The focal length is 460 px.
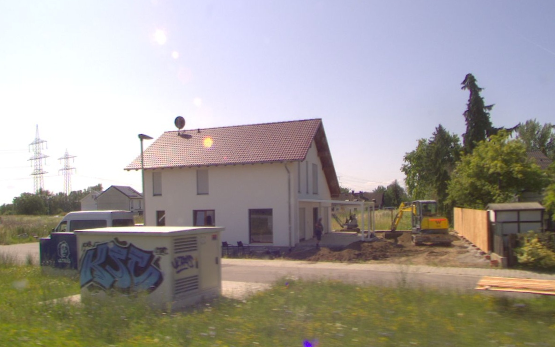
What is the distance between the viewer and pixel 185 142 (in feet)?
107

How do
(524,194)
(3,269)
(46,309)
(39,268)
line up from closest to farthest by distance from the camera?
(46,309) → (39,268) → (3,269) → (524,194)

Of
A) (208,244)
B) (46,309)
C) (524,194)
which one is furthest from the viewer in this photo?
(524,194)

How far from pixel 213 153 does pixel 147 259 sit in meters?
19.1

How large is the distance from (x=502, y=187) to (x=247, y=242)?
15.1 m

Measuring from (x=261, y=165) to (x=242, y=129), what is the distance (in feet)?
18.1

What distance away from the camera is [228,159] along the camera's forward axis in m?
28.5

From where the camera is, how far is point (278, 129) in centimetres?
3176

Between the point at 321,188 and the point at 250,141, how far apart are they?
25.7ft

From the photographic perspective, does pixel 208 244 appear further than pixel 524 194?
No

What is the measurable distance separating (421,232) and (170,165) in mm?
15784

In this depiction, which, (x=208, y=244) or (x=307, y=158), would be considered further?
(x=307, y=158)

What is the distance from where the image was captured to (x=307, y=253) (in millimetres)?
25374

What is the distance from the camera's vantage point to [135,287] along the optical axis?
10.9m

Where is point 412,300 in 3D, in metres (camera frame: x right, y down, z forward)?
(3.14, 2.84, 10.69)

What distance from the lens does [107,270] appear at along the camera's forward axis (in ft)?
37.5

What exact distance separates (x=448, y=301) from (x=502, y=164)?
64.5 feet

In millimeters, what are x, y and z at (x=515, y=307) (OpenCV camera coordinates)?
(5084, 2772, 9944)

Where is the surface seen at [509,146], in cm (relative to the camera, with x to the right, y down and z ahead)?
(1242, -132, 2559)

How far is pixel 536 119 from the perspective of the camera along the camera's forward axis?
246 ft

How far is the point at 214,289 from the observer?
12.0m

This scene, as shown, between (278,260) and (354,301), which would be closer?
(354,301)

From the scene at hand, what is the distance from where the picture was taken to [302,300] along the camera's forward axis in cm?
1037
